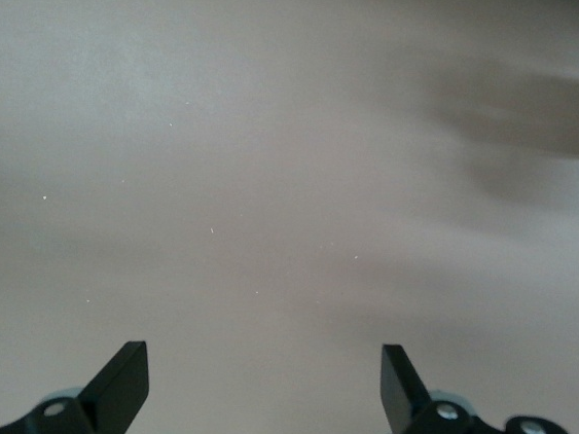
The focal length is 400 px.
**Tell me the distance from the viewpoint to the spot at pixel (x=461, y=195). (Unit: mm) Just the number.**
511

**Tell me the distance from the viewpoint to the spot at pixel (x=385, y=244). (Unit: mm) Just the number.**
522

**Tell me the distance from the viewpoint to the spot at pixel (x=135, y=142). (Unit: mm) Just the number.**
506

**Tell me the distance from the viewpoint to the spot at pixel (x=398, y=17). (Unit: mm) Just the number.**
479

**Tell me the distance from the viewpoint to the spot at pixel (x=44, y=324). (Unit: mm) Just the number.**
546

